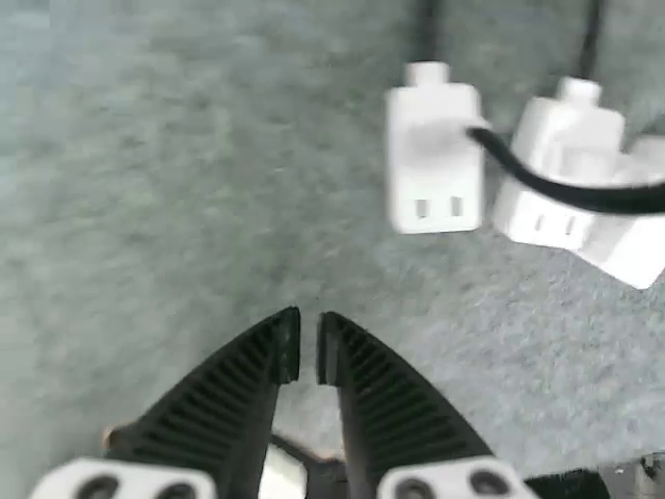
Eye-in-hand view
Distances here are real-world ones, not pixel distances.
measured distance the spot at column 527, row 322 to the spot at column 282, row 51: 6 in
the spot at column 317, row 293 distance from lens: 8 in
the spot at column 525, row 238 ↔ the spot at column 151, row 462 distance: 6 in
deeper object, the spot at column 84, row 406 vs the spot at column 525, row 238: the spot at column 84, row 406
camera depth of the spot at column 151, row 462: 3 in
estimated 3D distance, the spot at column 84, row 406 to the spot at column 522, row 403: 8 in
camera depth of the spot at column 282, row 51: 6 in
